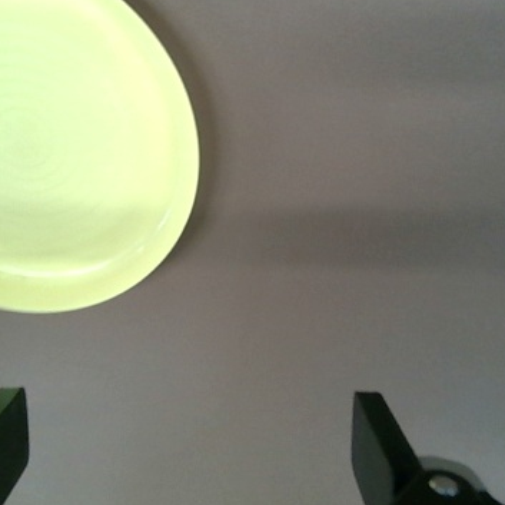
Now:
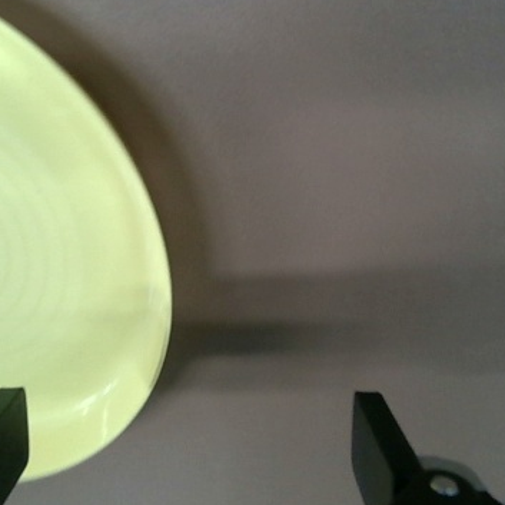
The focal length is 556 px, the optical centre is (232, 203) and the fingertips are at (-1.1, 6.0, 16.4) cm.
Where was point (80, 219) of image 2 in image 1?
[138, 135]
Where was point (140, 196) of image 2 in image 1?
[188, 125]
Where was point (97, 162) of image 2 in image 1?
[159, 97]
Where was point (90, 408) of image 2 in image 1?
[115, 268]
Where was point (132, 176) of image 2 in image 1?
[184, 110]
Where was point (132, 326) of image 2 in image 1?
[158, 215]
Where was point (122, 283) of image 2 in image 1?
[159, 183]
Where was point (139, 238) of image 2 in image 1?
[179, 154]
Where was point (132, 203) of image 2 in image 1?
[179, 129]
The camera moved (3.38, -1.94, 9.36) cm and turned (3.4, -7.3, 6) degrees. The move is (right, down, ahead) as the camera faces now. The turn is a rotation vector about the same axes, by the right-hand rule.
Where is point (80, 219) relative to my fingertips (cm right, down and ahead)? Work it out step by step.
In image 1: (138, 135)
Lens distortion: small
With the camera's turn undone = (138, 135) rotated by (-3.4, 7.3, -6) degrees = (205, 175)
Disparity in x = 205 - 80 = 125 px
Pixels from centre = 205 - 232 = -27 px
Depth = (focal length · move right - pixels from centre · move ahead) / disparity = (556 · 3.38 - (-27) · 9.36) / 125 = (1879.28 - (-252.72)) / 125 = 2132 / 125 = 17.1 cm
Right of the camera = (x - centre x) · depth / focal length = (80 - 232) · 17.1 / 556 = -4.7 cm
Down from the camera = (y - centre y) · depth / focal length = (219 - 203) · 17.1 / 556 = 0.5 cm
From the fingertips = (right, down, depth) - fingertips = (-4.7, 0.5, 17.1) - (-1.1, 6.0, 16.4) = (-3.6, -5.5, 0.7) cm
Would closing now pinch that exact spot? no
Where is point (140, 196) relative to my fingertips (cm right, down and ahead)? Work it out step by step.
In image 1: (188, 125)
Lens distortion: small
With the camera's turn undone = (188, 125) rotated by (-3.4, 7.3, -6) degrees = (253, 160)
Disparity in x = 253 - 140 = 113 px
Pixels from centre = 253 - 232 = 21 px
Depth = (focal length · move right - pixels from centre · move ahead) / disparity = (556 · 3.38 - 21 · 9.36) / 113 = (1879.28 - 196.56) / 113 = 1682.72 / 113 = 14.9 cm
Right of the camera = (x - centre x) · depth / focal length = (140 - 232) · 14.9 / 556 = -2.5 cm
Down from the camera = (y - centre y) · depth / focal length = (196 - 203) · 14.9 / 556 = -0.2 cm
From the fingertips = (right, down, depth) - fingertips = (-2.5, -0.2, 14.9) - (-1.1, 6.0, 16.4) = (-1.4, -6.2, -1.5) cm
Would closing now pinch that exact spot? no
